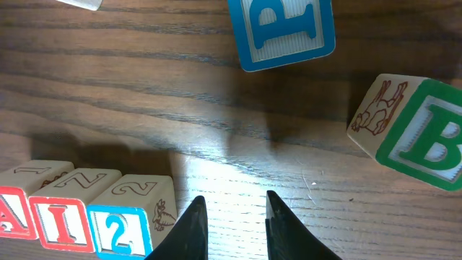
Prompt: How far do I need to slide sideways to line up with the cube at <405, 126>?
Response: 57 millimeters right.

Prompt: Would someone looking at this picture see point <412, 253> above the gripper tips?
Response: No.

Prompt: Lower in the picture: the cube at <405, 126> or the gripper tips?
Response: The gripper tips.

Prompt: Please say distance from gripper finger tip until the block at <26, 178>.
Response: 103 millimeters.

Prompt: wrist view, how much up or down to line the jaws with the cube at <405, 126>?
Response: 41 millimeters up.

